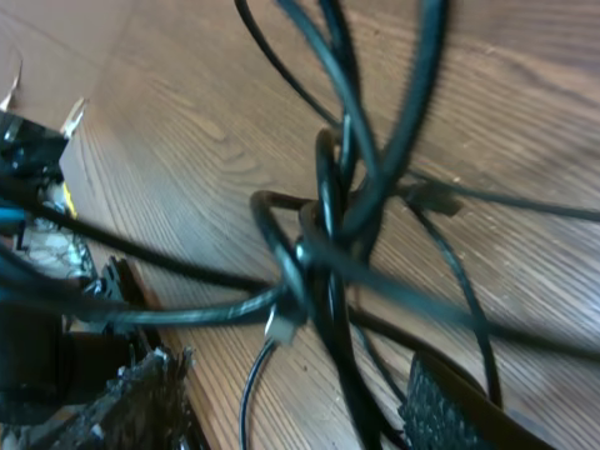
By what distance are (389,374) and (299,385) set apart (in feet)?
0.238

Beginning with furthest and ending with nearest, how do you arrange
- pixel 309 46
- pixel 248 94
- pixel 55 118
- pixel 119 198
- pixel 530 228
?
1. pixel 55 118
2. pixel 119 198
3. pixel 248 94
4. pixel 309 46
5. pixel 530 228

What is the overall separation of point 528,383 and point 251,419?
0.199 metres

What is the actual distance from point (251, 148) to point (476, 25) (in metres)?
0.215

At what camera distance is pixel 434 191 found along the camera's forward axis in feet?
0.852

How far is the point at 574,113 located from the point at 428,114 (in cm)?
8.6

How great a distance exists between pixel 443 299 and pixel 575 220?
8.1cm

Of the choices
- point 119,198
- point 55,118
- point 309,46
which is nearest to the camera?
point 309,46

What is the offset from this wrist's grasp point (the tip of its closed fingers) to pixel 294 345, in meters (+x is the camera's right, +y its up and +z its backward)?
(-0.004, -0.055, -0.207)

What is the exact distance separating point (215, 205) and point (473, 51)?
0.263 metres

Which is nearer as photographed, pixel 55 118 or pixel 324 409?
pixel 324 409

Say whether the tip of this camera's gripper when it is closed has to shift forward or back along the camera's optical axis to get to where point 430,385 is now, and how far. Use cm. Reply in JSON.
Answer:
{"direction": "back", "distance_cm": 1.7}

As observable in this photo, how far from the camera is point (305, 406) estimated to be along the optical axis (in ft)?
0.928

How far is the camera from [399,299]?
250mm

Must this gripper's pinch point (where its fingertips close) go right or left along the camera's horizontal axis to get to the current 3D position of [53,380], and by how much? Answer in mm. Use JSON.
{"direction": "left", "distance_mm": 185}

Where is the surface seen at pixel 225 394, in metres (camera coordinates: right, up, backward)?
(-0.062, -0.140, -0.336)

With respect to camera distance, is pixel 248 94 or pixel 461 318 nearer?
pixel 461 318

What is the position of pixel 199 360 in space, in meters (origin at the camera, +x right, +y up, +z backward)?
(-0.091, -0.123, -0.368)

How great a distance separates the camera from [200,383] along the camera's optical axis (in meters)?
0.361

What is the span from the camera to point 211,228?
15.88 inches

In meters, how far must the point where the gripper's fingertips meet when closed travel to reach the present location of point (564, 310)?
0.168

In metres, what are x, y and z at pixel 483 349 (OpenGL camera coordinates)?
(0.099, -0.067, -0.219)

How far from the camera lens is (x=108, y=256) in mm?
530

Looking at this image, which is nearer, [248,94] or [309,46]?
[309,46]

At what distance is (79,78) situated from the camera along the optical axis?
734 mm

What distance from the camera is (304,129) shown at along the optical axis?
13.87 inches

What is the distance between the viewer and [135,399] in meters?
0.069
